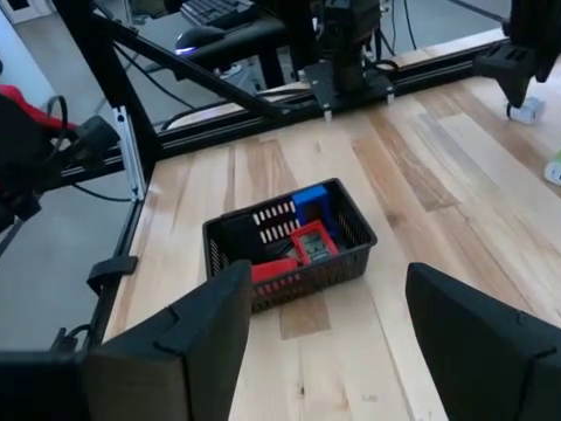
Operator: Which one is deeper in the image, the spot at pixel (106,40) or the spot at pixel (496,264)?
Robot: the spot at pixel (106,40)
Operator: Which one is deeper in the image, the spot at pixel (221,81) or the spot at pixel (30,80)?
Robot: the spot at pixel (30,80)
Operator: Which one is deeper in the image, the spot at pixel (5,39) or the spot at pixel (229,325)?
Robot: the spot at pixel (5,39)
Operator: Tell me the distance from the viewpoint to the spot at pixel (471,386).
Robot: 7.2 centimeters
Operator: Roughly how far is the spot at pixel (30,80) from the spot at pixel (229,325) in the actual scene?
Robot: 462.4 centimeters
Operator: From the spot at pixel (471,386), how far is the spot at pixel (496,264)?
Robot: 31.4 centimeters
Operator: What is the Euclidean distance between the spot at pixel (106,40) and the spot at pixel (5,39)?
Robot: 402.7 centimeters
